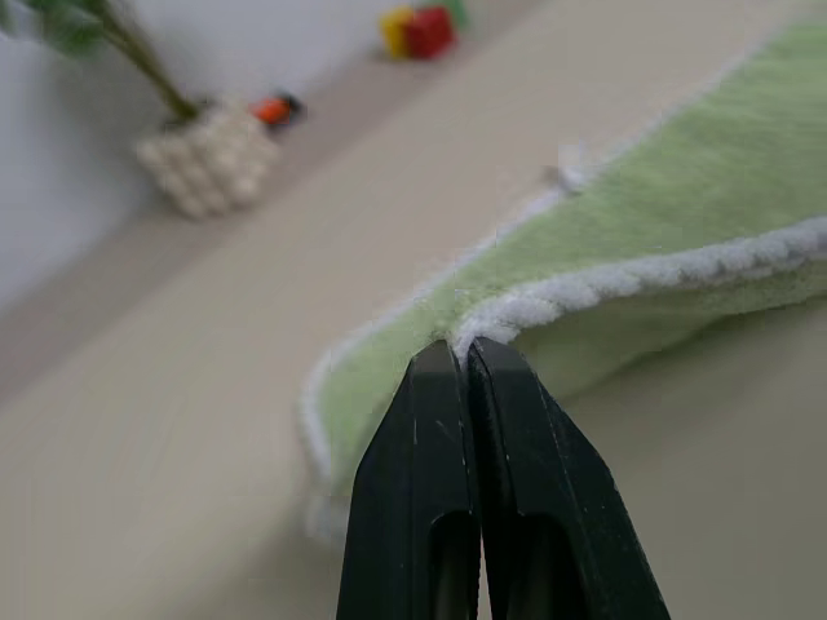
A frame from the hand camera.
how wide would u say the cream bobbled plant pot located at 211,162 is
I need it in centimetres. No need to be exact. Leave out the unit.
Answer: 10
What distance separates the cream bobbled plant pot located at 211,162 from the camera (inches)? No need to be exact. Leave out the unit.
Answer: 17
